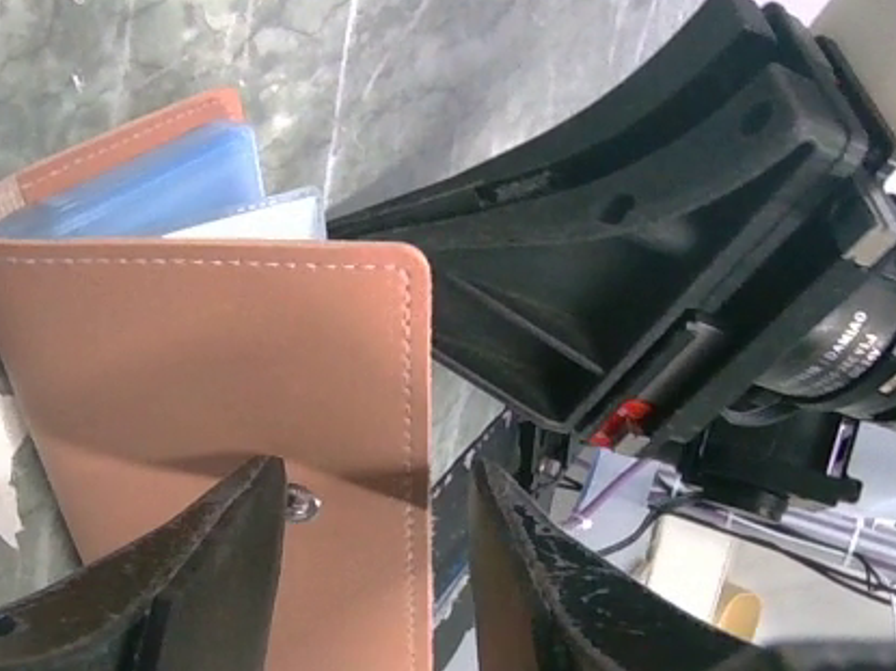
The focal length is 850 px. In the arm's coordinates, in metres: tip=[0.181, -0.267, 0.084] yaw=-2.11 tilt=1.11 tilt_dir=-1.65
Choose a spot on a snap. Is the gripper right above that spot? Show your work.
Snap: pixel (303, 499)
Where the gripper would land: (413, 480)
Gap right in the picture ≈ -0.009 m
Gap up in the picture ≈ -0.005 m
Picture right, in the arm's axes = (cos(yaw), sin(yaw)) = (cos(-2.11), sin(-2.11)) = (-0.513, -0.858)
Picture up, in the arm's axes = (-sin(yaw), cos(yaw)) = (0.858, -0.513)
Move = gap right * picture right + gap up * picture up = -0.009 * (-0.513, -0.858) + (-0.005) * (0.858, -0.513) = (0.000, 0.010) m
Target = tip + move = (0.181, -0.267) + (0.000, 0.010) = (0.181, -0.257) m
Distance to move = sqrt(0.000^2 + 0.010^2) = 0.010 m
Lined up (within 0.02 m)? 0.010 < 0.02, so yes
